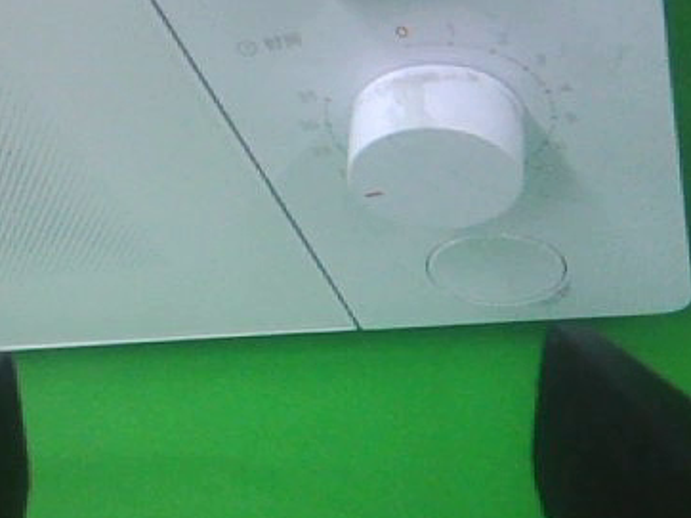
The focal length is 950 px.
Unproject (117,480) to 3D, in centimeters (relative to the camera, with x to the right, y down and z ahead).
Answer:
(-6.9, 6.6, 29.1)

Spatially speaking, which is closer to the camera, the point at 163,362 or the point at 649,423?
the point at 649,423

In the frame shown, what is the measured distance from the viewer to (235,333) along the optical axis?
293mm

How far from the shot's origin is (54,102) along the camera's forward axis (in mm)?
211

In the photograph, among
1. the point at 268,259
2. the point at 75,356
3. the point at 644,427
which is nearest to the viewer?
the point at 644,427

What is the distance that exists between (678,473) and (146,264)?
0.620ft

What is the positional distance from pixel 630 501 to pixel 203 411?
20.4cm

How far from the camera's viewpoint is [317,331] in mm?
290

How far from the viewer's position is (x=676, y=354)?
27.5 cm

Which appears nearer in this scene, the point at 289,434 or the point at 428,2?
the point at 428,2

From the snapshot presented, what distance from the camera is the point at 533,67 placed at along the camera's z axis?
0.620 feet

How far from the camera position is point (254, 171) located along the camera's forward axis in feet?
0.740

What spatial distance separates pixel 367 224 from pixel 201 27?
2.84 inches

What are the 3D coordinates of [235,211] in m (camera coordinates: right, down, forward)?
(-0.028, -0.012, 0.240)

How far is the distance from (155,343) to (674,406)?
0.226m

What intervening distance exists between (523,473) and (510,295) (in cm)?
4.8

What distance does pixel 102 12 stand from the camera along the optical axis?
18.6 cm

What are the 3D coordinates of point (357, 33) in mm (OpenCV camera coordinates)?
(3, -44, 186)

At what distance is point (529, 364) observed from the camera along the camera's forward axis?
0.284 meters

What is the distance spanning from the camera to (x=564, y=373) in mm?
123

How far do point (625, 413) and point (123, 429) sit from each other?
0.714 feet

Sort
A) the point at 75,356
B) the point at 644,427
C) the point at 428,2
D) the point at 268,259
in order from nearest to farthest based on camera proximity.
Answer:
the point at 644,427, the point at 428,2, the point at 268,259, the point at 75,356
